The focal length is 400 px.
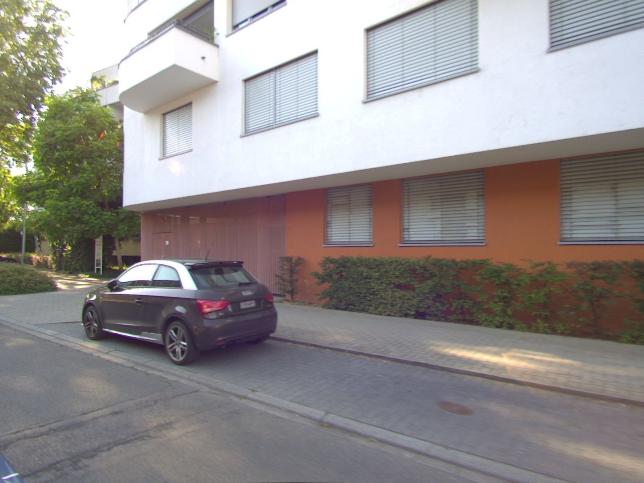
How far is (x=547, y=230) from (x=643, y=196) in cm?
149

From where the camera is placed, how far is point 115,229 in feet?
61.9

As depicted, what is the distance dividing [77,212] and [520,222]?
17699mm

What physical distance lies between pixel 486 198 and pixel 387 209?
227 cm

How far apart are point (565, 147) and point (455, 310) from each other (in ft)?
11.2

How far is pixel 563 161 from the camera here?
7.81 m

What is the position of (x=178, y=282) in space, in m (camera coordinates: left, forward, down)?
(2.00, 5.47, 0.55)

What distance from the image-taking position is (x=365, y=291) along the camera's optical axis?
929cm

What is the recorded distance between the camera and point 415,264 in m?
8.63

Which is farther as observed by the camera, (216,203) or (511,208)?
(216,203)

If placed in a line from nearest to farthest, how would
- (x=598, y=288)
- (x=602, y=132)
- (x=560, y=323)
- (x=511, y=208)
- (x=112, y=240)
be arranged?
(x=602, y=132) < (x=598, y=288) < (x=560, y=323) < (x=511, y=208) < (x=112, y=240)

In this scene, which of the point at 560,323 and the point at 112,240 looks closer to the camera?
the point at 560,323

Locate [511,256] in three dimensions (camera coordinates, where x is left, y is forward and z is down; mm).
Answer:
(-3747, 8238, 290)

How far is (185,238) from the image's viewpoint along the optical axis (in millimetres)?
15136

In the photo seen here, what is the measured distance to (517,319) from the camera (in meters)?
7.85

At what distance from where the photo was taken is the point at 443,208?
9.21 meters

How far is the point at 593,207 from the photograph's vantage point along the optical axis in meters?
7.55

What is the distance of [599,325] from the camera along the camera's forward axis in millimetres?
7095

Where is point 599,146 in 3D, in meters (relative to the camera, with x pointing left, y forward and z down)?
(-4.63, 7.05, -1.55)

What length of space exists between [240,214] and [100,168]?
915 cm

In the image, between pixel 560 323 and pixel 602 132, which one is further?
pixel 560 323

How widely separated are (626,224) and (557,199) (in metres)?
1.09

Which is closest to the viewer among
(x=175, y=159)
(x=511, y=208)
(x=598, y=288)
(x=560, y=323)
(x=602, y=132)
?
(x=602, y=132)
